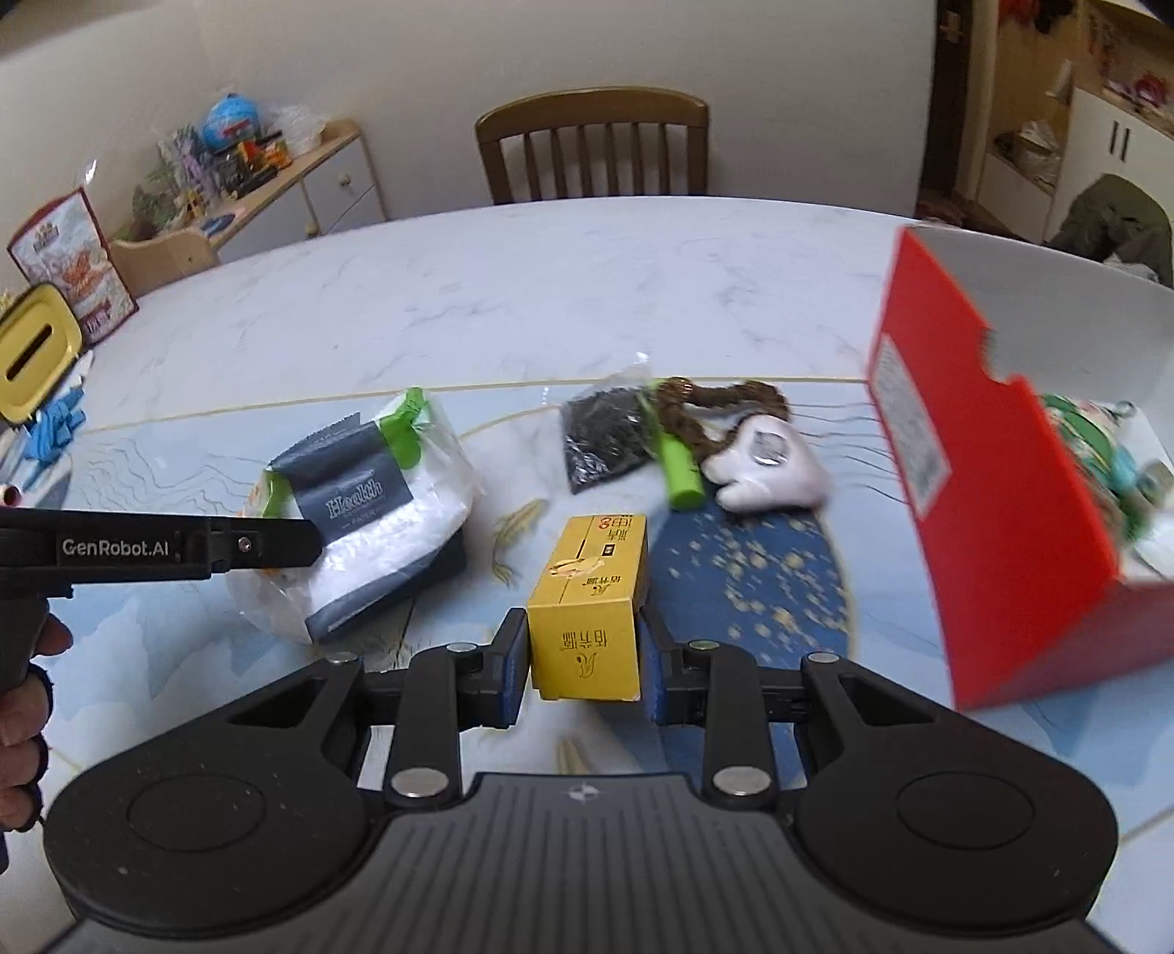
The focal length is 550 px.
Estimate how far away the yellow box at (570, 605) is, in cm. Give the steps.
Real size ~ 2.7 cm
Opposite edges: (527, 604), (638, 609)
Apparent size = sqrt((638 - 527)**2 + (609 - 604)**2) = 111 px
Distance from the camera = focal length * real size / apparent size = 550 * 2.7 / 111 = 13.4 cm
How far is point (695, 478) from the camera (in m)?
0.25
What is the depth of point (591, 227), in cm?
47.0
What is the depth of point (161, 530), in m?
0.12
